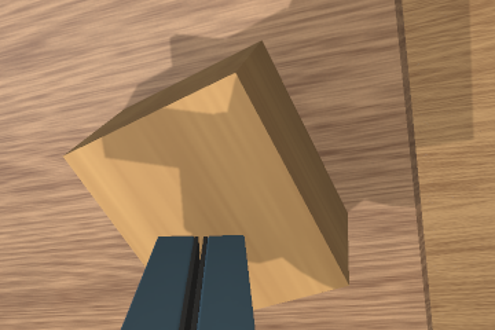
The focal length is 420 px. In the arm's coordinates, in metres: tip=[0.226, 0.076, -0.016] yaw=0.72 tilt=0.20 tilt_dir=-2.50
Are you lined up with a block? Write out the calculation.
Block: pixel (223, 176)
Going straight down, the gripper lands at: (217, 236)
Error right in the picture ≈ 0.002 m
Error up in the picture ≈ 0.018 m
Picture right, in the arm's axes = (cos(yaw), sin(yaw)) = (cos(0.72), sin(0.72)) = (0.752, 0.659)
Picture up, in the arm's axes = (-sin(yaw), cos(yaw)) = (-0.659, 0.752)
Move = error right * picture right + error up * picture up = 0.002 * (0.752, 0.659) + 0.018 * (-0.659, 0.752) = (-0.010, 0.015) m
Goal = tip + move = (0.226, 0.076) + (-0.010, 0.015) = (0.216, 0.091) m
Length of the move = sqrt((-0.010)^2 + 0.015^2) = 0.018 m
Lined up (within 0.02 m)? 0.018 < 0.02, so yes
